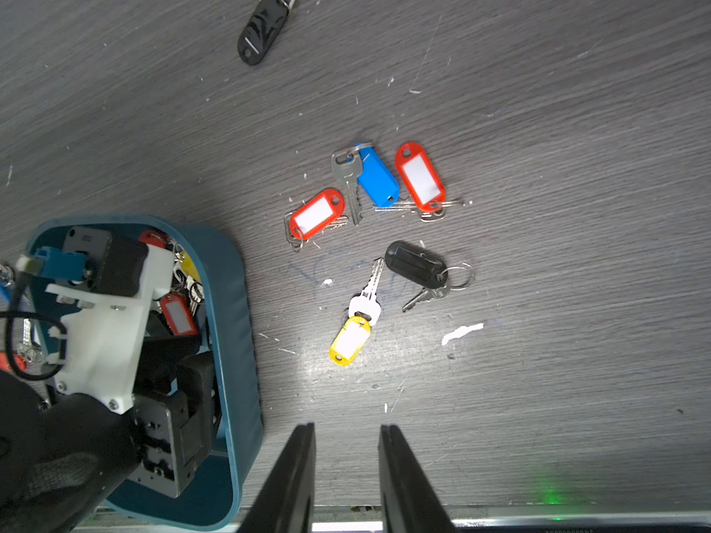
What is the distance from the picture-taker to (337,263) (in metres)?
0.24

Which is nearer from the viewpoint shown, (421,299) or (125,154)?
(421,299)

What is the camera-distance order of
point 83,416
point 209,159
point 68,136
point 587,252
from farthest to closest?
1. point 68,136
2. point 209,159
3. point 587,252
4. point 83,416

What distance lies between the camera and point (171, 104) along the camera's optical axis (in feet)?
0.82

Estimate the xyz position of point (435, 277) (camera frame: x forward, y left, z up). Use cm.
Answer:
(22.2, -5.9, -0.8)

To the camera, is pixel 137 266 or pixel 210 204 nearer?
pixel 137 266

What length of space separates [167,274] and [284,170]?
0.11 metres

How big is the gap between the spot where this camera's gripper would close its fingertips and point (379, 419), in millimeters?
189

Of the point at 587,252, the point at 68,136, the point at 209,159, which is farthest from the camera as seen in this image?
the point at 68,136

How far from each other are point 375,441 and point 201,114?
30.4 centimetres

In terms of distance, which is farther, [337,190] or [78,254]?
[337,190]

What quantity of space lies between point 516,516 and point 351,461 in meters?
0.15

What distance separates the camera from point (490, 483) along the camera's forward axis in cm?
25.4

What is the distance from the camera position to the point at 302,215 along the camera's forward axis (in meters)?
0.24

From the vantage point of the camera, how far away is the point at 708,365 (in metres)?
0.20

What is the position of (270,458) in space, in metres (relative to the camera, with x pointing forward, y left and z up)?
(0.305, 0.087, -0.183)

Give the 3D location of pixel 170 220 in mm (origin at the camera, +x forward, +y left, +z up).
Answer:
(274, 170, 40)

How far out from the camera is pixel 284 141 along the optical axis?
234mm

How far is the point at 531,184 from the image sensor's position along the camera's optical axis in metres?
0.20

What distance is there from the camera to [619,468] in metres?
0.23

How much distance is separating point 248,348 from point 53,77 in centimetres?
29.1

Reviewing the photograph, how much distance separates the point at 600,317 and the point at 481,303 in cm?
7.8

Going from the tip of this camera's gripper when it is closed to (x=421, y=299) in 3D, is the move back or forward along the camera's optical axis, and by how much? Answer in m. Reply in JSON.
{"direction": "forward", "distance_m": 0.138}

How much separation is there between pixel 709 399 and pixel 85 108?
1.761 ft

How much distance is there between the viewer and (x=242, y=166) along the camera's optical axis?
24.7cm

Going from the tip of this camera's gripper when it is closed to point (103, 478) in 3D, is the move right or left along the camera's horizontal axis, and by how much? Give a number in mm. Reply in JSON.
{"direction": "left", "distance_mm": 133}

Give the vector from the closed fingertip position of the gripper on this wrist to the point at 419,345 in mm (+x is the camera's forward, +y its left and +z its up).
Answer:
(148, -51, -9)
